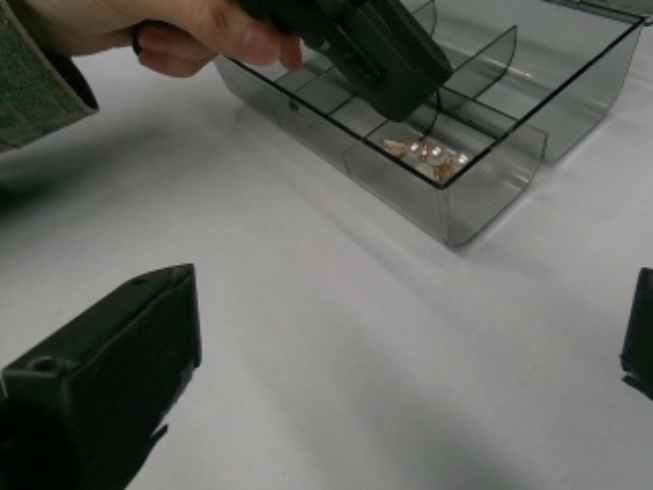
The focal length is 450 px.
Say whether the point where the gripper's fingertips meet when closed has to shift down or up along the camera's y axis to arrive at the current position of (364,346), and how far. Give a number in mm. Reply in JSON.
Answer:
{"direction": "down", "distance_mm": 32}

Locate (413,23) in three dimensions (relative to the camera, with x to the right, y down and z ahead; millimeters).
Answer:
(33, -84, 166)

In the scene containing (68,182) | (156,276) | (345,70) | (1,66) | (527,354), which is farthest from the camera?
(68,182)

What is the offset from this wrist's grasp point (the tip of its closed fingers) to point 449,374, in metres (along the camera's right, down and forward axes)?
(0.025, 0.040, 0.043)

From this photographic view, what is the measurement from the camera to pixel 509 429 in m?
0.139

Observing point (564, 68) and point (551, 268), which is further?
point (564, 68)

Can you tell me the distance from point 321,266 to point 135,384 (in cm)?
13.5

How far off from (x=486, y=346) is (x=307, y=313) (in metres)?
0.072

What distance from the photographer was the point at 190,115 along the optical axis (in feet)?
0.975

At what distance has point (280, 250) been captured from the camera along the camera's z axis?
0.210m

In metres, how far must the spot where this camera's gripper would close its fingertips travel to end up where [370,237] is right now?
0.089

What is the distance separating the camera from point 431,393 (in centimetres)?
15.3

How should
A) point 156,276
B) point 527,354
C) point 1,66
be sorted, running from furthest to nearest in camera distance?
point 1,66, point 527,354, point 156,276

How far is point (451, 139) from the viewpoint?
21.8cm

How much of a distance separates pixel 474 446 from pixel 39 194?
0.939 ft

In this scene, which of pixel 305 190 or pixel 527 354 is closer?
pixel 527 354

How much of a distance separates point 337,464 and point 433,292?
0.237ft

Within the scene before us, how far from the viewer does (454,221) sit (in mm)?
165

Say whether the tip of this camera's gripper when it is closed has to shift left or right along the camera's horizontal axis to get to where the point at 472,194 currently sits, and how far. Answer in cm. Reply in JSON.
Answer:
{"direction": "right", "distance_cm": 3.6}

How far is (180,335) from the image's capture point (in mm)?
78

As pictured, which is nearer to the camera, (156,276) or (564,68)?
(156,276)

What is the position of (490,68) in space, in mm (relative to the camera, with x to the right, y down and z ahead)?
(88, -94, 229)

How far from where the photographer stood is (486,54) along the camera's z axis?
0.726 ft

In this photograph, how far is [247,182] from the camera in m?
0.243

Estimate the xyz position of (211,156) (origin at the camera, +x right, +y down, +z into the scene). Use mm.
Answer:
(-67, -52, 266)

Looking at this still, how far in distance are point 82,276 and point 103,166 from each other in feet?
0.282

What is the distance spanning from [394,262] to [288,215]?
0.062 meters
